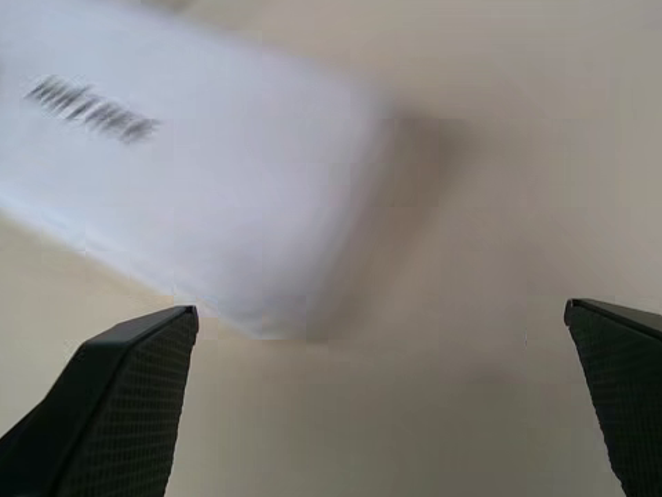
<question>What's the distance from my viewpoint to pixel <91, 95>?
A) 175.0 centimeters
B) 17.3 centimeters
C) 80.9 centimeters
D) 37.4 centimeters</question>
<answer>B</answer>
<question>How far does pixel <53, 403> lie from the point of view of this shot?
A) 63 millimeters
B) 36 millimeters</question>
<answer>A</answer>
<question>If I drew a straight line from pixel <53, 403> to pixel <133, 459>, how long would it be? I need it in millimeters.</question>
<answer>14 millimeters</answer>
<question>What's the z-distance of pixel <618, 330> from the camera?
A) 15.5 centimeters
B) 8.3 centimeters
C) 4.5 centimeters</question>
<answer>B</answer>
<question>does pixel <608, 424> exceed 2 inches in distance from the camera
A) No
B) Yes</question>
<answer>B</answer>
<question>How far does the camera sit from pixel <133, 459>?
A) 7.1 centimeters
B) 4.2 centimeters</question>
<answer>A</answer>
